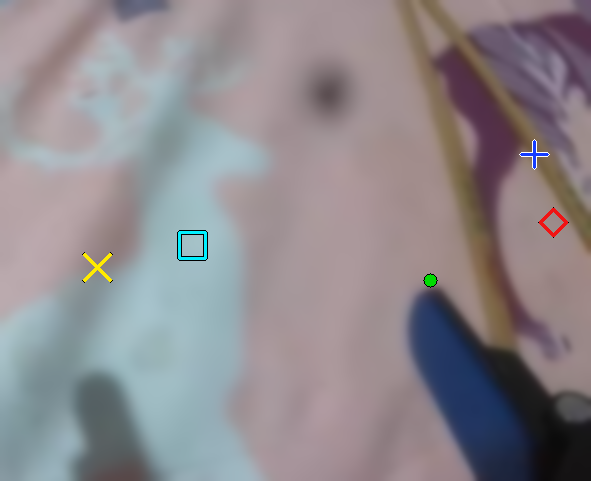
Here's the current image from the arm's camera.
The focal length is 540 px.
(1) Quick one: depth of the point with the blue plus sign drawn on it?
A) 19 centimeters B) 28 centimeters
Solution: A) 19 centimeters
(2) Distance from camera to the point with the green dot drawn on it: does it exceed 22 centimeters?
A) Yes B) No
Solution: B) No
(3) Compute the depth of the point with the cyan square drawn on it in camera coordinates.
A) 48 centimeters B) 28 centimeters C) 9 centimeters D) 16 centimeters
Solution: D) 16 centimeters
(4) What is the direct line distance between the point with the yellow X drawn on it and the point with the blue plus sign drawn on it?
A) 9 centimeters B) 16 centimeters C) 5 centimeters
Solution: B) 16 centimeters
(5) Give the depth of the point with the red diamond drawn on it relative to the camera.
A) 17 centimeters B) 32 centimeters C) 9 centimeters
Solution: A) 17 centimeters
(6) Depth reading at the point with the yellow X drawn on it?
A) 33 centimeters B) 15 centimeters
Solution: B) 15 centimeters
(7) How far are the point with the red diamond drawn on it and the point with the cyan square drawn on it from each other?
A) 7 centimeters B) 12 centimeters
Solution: B) 12 centimeters
